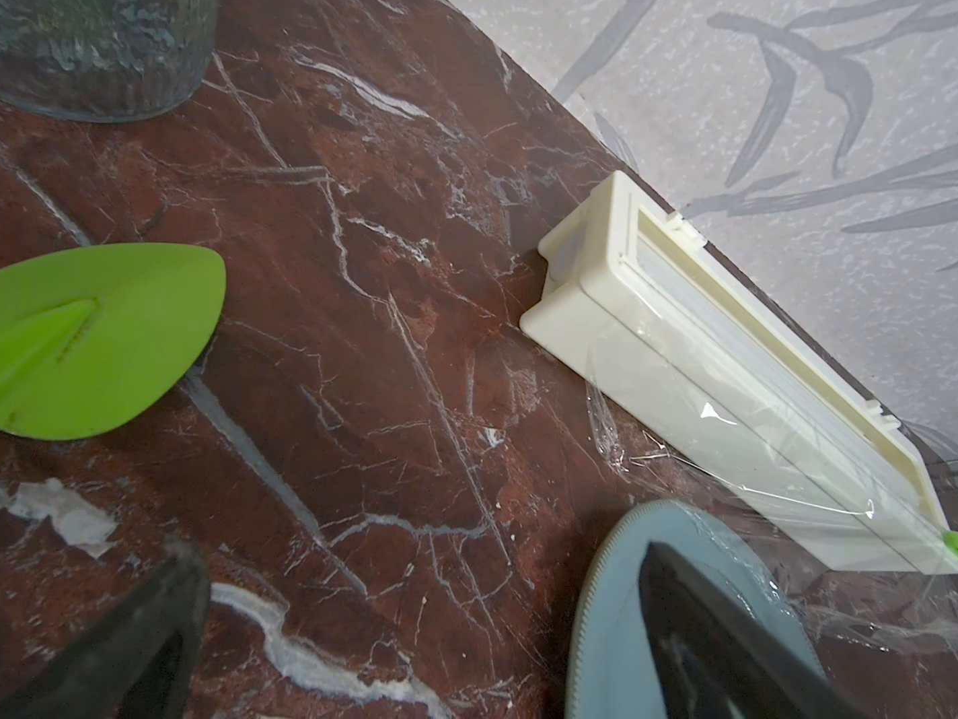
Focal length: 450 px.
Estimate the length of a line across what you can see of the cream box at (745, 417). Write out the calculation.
Physical size ≈ 11.1 cm
Edges: (704, 470), (804, 341)
Size in the image = √((804 - 704)² + (470 - 341)²) = 163 px
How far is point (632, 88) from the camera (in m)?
0.472
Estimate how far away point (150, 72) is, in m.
0.196
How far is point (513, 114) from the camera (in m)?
0.408
